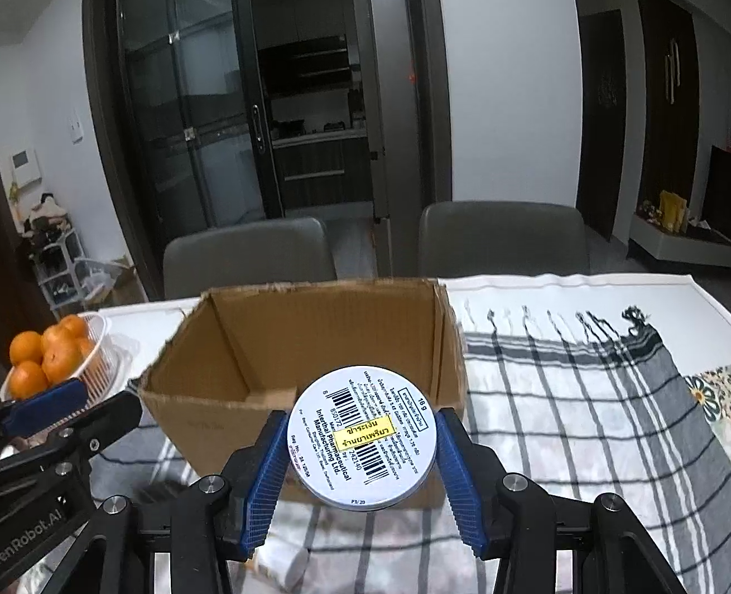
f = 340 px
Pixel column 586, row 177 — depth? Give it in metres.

2.41m

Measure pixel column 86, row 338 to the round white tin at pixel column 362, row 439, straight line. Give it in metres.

0.61m

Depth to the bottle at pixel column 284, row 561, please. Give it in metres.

0.20m

